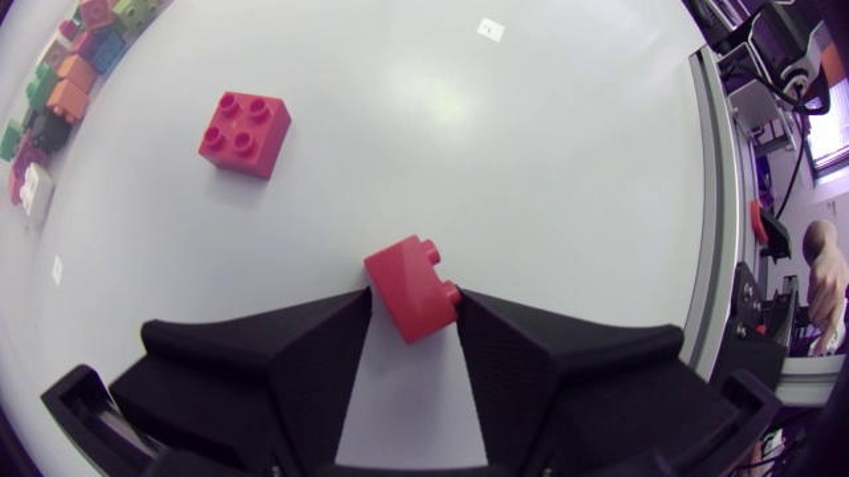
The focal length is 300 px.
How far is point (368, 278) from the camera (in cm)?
12.2
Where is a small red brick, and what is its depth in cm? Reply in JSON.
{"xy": [414, 288], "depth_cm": 9.7}
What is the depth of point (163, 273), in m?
0.108
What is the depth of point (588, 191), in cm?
14.5
